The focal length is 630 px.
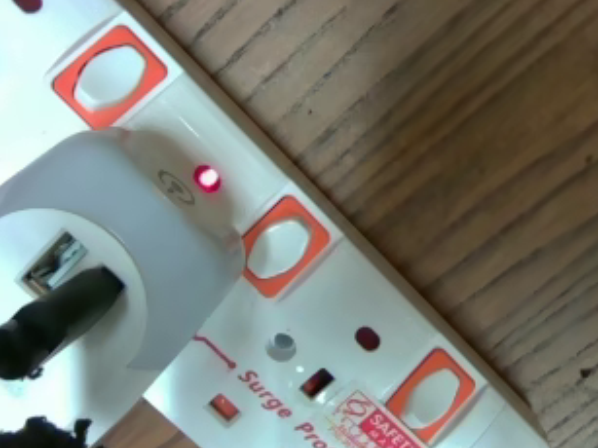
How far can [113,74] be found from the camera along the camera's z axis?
0.496 feet

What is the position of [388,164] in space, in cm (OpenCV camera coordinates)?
(2.5, -1.6, 17.0)

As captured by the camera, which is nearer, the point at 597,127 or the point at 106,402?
the point at 106,402

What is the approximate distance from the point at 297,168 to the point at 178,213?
0.054 m

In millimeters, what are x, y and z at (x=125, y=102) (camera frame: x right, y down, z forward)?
(-39, -28, 151)

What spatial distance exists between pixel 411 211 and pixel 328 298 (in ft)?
0.119

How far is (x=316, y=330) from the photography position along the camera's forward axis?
0.513 ft

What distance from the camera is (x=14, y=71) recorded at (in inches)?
5.95

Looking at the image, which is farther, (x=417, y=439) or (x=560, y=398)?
(x=560, y=398)

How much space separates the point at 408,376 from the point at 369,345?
1.3 cm

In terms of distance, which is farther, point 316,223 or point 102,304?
point 316,223

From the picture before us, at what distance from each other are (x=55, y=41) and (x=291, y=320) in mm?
83

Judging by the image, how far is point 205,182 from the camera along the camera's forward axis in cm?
15.2

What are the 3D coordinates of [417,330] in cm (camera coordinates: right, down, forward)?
(3.0, 2.7, 15.8)

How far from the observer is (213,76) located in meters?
0.171

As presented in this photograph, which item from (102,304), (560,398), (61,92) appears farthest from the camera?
(560,398)

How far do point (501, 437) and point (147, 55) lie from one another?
5.09 inches

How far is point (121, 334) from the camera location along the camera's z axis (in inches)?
4.88

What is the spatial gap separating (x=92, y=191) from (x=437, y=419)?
9.8 centimetres

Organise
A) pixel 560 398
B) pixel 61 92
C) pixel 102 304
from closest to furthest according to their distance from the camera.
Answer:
1. pixel 102 304
2. pixel 61 92
3. pixel 560 398

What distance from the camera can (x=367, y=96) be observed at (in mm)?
167

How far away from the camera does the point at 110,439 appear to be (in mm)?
199

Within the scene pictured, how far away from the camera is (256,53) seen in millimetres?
169
